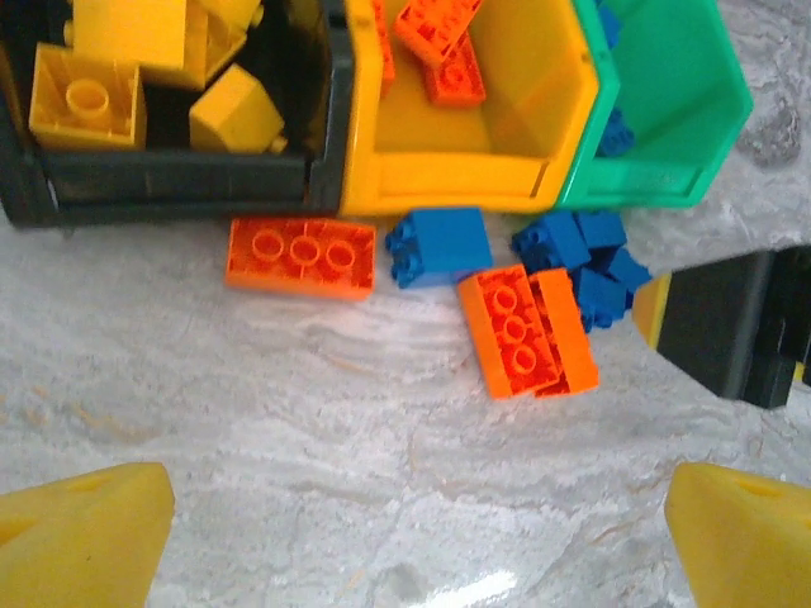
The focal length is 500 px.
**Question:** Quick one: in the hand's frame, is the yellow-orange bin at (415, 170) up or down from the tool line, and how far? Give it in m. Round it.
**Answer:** 0.03 m up.

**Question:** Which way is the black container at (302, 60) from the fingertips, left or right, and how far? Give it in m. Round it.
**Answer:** 0.05 m to the left.

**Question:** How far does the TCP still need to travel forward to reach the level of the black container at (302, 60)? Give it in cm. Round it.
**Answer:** 17 cm.

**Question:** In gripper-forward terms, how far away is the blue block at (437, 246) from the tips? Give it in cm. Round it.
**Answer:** 15 cm.

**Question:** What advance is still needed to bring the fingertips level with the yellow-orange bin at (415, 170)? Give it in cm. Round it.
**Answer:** 16 cm.

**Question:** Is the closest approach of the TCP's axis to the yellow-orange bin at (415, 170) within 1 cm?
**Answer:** No.

